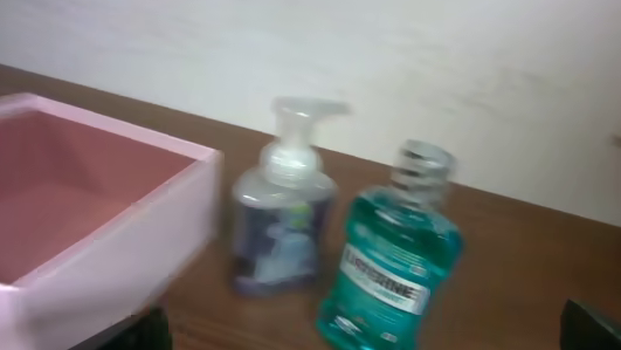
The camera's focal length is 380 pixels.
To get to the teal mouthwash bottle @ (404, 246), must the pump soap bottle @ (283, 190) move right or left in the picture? right
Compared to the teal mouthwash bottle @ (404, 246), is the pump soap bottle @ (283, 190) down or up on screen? up
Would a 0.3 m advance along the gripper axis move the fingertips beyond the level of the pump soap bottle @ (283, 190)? Yes.
